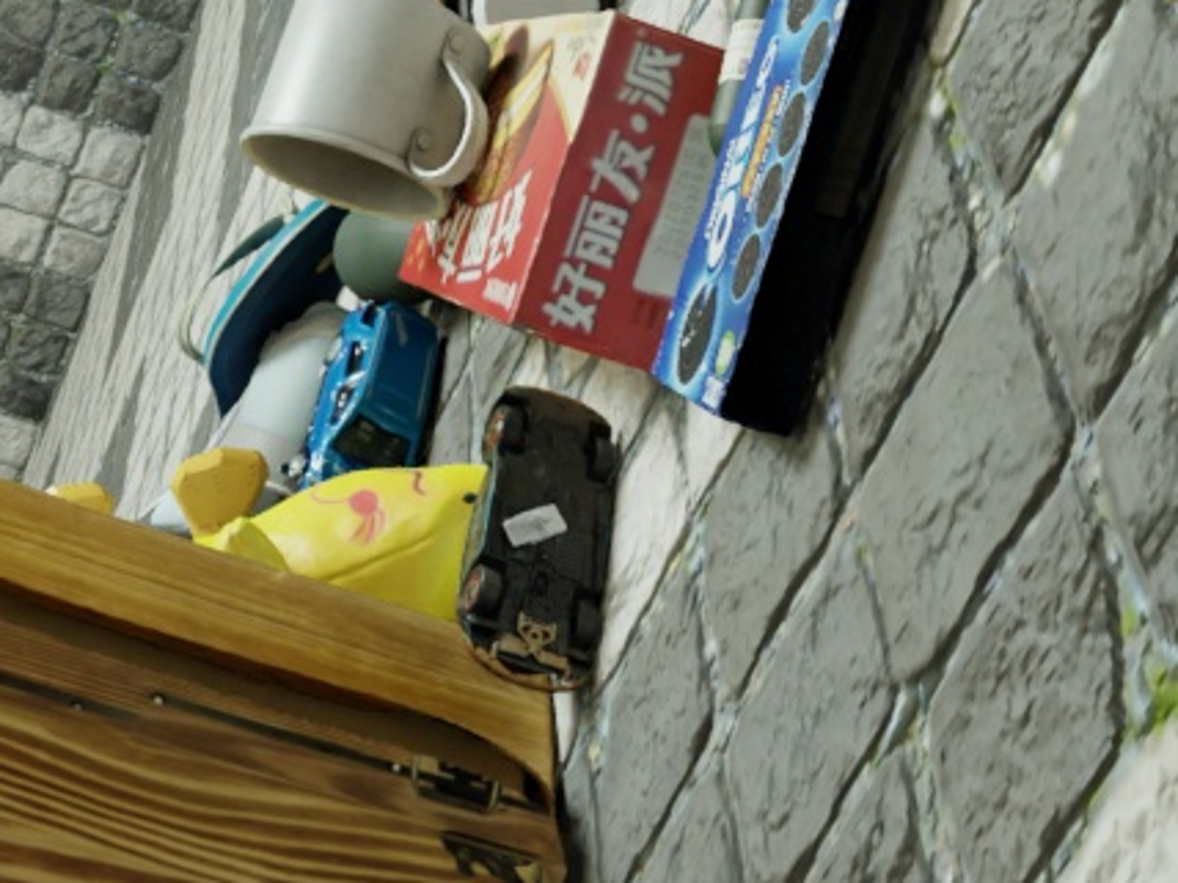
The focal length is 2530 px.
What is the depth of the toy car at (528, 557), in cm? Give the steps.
Edges: (565, 395), (518, 681)
Physical size across the line of sight ~ 9.8 cm
Size in the image = sqrt((565 - 518)**2 + (681 - 395)**2) = 290 px
Distance from the camera = focal length * physical size / size in the image = 2530 * 9.8 / 290 = 85.5 cm
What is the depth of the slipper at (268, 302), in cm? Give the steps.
Edges: (347, 212), (202, 367)
Physical size across the line of sight ~ 11.7 cm
Size in the image = sqrt((347 - 202)**2 + (367 - 212)**2) = 212 px
Distance from the camera = focal length * physical size / size in the image = 2530 * 11.7 / 212 = 139.6 cm
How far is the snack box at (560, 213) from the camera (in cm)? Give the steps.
Edges: (624, 14), (519, 330)
Physical size across the line of sight ~ 12.5 cm
Size in the image = sqrt((624 - 519)**2 + (330 - 14)**2) = 333 px
Distance from the camera = focal length * physical size / size in the image = 2530 * 12.5 / 333 = 95.0 cm
